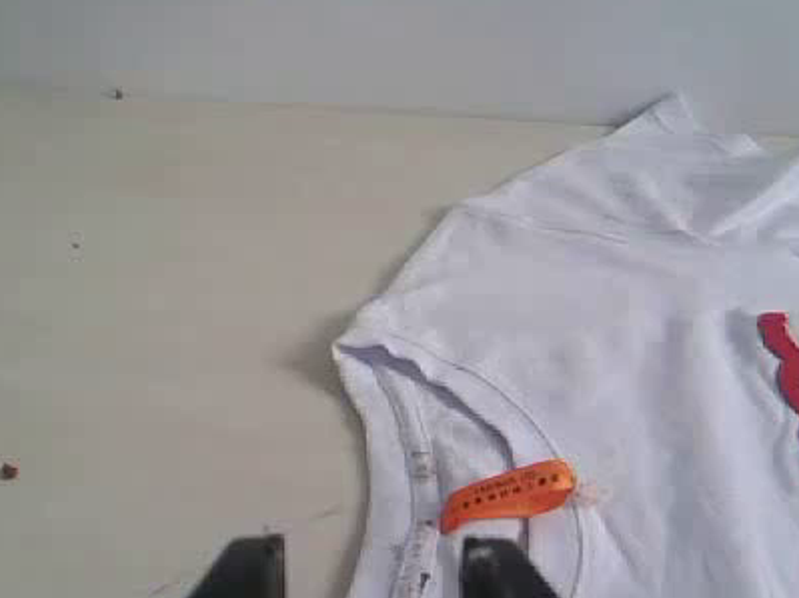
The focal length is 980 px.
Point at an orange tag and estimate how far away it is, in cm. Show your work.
Location: (535, 489)
Edges: (443, 515), (574, 478)
Size in pixels = sqrt((574 - 443)^2 + (515 - 478)^2) = 136 px
Physical size ≈ 4.9 cm
Depth = focal length * physical size / size in pixels = 980 * 4.9 / 136 = 35.3 cm
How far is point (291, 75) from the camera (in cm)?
66.7
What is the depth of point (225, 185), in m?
0.580
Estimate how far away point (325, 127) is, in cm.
65.3
